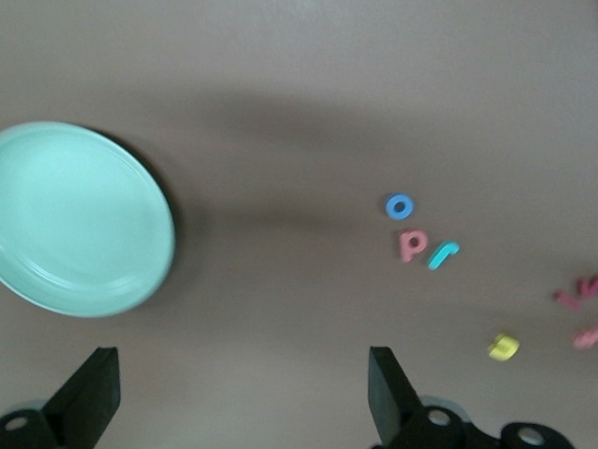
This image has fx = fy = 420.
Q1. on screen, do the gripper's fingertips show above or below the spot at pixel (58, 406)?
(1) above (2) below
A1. (1) above

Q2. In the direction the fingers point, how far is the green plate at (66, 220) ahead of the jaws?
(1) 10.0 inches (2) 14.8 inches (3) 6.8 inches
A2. (1) 10.0 inches

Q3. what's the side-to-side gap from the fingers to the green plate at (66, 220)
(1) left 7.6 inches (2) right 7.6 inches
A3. (1) left 7.6 inches

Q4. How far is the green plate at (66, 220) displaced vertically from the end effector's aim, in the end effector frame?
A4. Up 0.6 inches.

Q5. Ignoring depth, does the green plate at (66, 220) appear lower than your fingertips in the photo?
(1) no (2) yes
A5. (1) no

